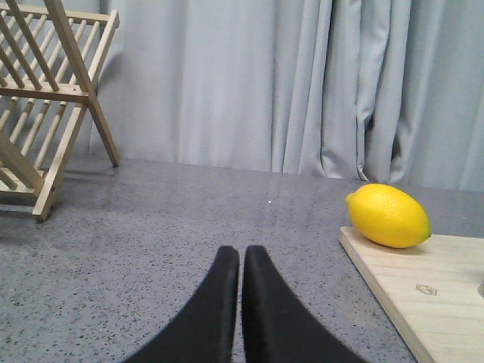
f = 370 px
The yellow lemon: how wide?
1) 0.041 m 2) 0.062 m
2
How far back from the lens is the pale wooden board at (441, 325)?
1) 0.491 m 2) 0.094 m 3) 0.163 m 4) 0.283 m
4
